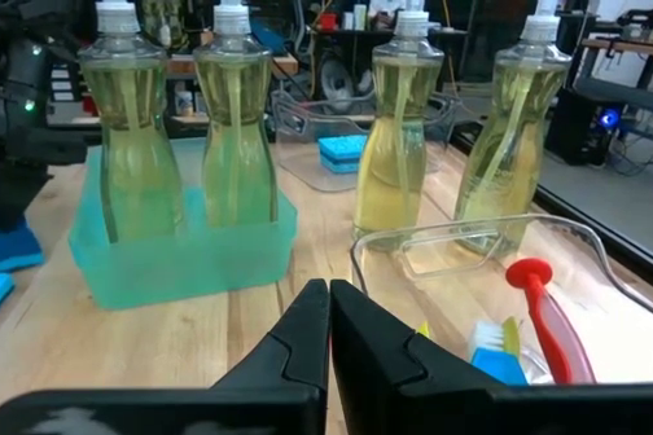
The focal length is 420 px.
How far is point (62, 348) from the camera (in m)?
0.311
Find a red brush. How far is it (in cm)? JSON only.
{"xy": [530, 271], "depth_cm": 28.7}
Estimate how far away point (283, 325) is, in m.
0.079
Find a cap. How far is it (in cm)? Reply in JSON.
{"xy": [119, 20], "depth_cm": 29.2}
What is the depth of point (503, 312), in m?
0.365
